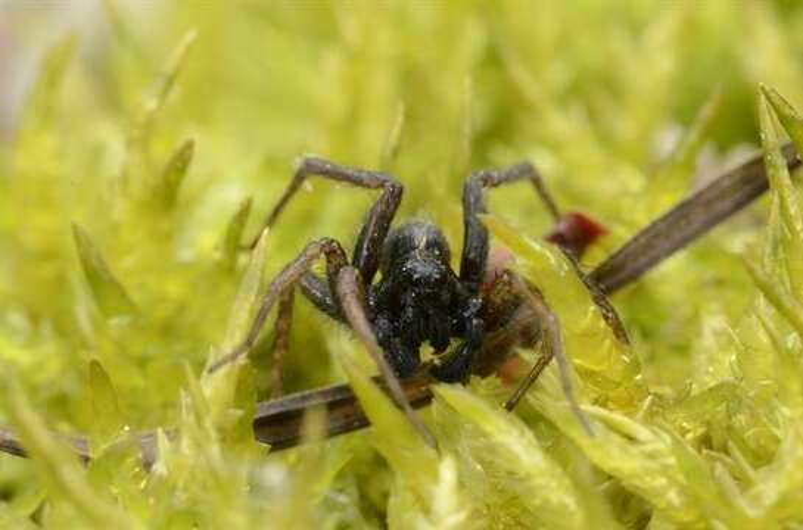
* **the pointed moss leaf at (233, 336) depth (m):** 0.052
* **the spider at (420, 286) depth (m):** 0.054
* **the point at (83, 180) depth (m):** 0.070
* **the point at (550, 352) depth (m):** 0.051
* **the point at (379, 230) depth (m):** 0.056
